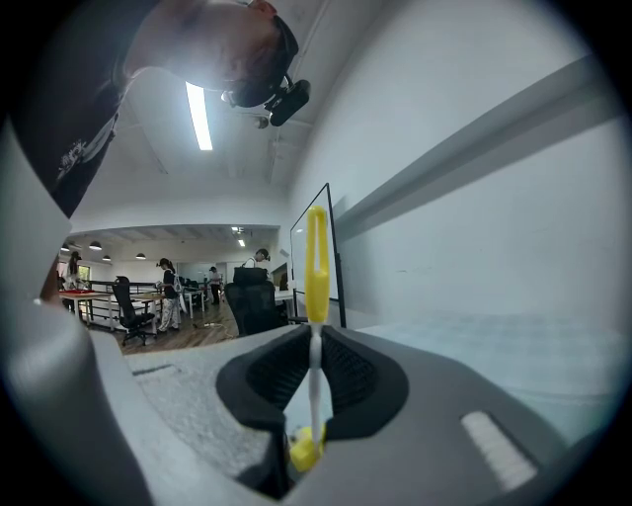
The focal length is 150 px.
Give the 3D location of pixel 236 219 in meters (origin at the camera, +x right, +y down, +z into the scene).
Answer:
(-1.676, -0.730, 2.932)

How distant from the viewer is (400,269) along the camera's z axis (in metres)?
0.905

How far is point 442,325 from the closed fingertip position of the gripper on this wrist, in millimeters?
715

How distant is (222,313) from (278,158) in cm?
466.2

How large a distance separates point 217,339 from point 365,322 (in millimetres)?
2858

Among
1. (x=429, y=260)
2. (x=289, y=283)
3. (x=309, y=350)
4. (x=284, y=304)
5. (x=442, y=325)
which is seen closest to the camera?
(x=309, y=350)

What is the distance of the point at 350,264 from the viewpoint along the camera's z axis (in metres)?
1.440

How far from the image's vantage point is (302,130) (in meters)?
1.974

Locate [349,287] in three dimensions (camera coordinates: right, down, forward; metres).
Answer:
(0.341, 0.331, 1.452)

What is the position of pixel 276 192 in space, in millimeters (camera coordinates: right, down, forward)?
(-922, -1464, 3321)

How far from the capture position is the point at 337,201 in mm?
1349

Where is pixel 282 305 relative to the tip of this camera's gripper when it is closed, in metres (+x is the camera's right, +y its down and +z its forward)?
(-0.723, 1.130, 3.151)

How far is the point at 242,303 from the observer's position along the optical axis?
50.47 inches

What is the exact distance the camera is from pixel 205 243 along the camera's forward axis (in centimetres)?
480.7

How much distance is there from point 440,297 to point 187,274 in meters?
6.878

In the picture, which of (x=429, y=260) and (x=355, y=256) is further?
(x=355, y=256)

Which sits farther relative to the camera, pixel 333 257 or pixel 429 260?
pixel 333 257

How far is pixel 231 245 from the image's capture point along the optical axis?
5.147 meters

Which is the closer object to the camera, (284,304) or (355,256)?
(355,256)

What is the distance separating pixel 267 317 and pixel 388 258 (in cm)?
125.0

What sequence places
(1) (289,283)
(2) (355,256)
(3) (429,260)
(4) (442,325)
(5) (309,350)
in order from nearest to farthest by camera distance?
1. (5) (309,350)
2. (4) (442,325)
3. (3) (429,260)
4. (2) (355,256)
5. (1) (289,283)

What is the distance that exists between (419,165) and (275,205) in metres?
3.105

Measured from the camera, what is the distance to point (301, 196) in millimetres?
2351

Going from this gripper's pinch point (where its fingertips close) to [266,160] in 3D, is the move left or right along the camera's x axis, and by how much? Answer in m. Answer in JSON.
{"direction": "left", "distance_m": 0.997}

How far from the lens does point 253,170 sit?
2.921m

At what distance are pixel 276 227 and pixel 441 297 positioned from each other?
130.09 inches

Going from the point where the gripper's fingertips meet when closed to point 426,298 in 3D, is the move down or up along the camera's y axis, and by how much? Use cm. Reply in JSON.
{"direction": "down", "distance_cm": 20.6}
